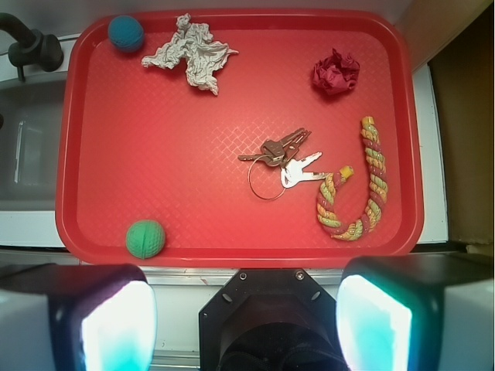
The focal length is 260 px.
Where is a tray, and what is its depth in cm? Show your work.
Position in the image: (151, 144)
Endpoints: (61, 138), (417, 138)
Apparent span = 417 - 61 = 356 px
True span ~ 39.8 cm
Distance from the camera = focal length * true span / apparent span = 260 * 39.8 / 356 = 29.1 cm
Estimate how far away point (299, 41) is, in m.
0.301
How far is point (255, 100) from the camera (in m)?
0.292
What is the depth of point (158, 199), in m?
0.281
